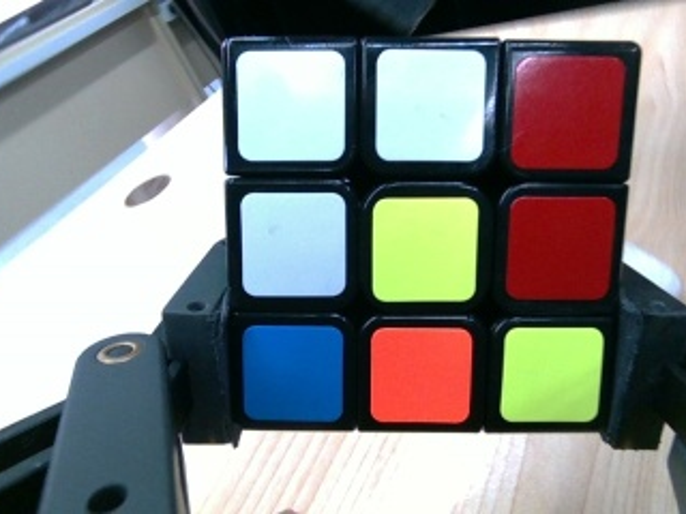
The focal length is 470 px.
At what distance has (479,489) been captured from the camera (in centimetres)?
15.2

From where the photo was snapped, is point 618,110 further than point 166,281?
No

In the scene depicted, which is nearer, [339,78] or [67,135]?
[339,78]

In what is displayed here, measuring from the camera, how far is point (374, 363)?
2.95 inches

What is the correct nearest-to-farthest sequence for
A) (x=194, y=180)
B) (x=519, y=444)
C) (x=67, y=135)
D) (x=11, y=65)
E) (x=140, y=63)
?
(x=519, y=444), (x=194, y=180), (x=11, y=65), (x=67, y=135), (x=140, y=63)

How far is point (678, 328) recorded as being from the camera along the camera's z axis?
69 mm

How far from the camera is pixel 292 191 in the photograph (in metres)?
0.072

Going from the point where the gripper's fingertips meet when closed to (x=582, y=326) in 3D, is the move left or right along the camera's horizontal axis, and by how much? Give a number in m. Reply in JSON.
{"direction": "right", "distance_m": 0.025}

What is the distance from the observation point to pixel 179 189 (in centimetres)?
41.5

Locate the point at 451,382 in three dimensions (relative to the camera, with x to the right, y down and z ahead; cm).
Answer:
(1.7, 2.0, 7.4)

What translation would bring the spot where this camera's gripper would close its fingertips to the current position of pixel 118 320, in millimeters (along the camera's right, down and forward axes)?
(-156, 39, 189)

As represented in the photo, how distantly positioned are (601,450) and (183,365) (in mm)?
138

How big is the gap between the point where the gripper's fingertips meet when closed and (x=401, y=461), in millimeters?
93

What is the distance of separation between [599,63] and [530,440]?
13.2 centimetres

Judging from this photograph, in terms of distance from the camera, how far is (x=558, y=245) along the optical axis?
7.0 cm

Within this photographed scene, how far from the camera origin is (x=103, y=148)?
5.246 feet

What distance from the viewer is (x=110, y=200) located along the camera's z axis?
1.494 feet

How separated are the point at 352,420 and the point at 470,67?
0.058 meters

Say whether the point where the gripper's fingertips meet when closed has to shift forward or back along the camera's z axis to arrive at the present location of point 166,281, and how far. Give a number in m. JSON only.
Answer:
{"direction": "forward", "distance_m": 0.201}

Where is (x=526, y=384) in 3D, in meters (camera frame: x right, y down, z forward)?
(0.029, 0.020, 0.074)

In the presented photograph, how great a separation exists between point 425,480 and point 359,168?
0.426 feet

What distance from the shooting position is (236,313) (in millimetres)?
76

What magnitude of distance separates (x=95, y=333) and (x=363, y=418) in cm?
27.5

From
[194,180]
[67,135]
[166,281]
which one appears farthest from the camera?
[67,135]

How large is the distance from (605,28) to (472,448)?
1.143 ft

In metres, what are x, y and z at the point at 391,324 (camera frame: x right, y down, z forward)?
(0.008, 0.011, 0.074)

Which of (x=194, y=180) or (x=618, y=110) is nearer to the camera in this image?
(x=618, y=110)
